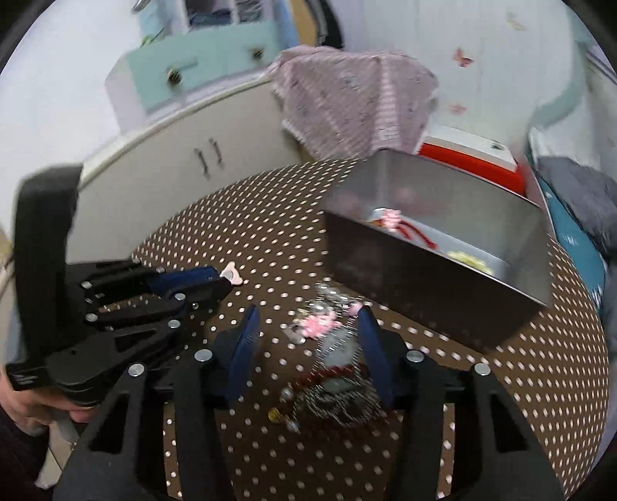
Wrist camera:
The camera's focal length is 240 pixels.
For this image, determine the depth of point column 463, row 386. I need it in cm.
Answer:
6.0cm
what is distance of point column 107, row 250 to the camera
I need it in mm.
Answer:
501mm
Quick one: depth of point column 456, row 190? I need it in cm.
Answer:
15.5cm
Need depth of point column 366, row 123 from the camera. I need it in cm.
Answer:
78.8cm
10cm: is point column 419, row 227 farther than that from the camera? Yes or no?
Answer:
yes
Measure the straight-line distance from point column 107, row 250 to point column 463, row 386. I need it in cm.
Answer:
76.6cm
